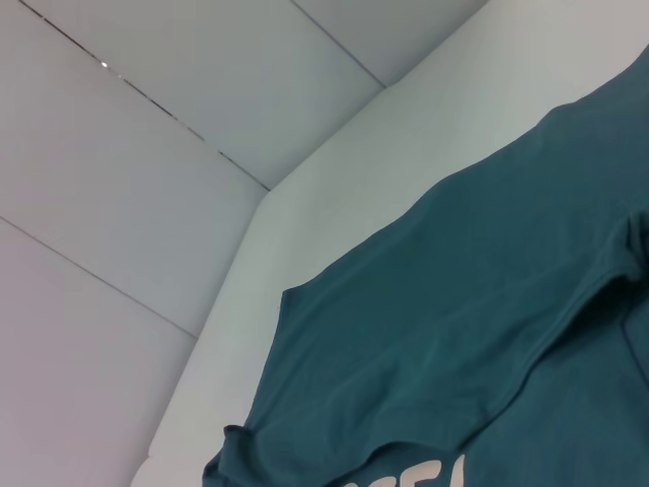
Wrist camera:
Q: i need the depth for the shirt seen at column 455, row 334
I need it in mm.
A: Approx. 475mm
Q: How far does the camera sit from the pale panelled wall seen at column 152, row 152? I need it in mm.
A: Approx. 1152mm
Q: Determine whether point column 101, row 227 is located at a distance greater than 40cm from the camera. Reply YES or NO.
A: YES
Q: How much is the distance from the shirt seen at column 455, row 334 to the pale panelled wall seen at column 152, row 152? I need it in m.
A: Approx. 0.84m
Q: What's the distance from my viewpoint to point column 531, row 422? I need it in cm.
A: Approx. 36cm
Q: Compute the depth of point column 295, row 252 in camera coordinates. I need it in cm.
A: Approx. 92cm
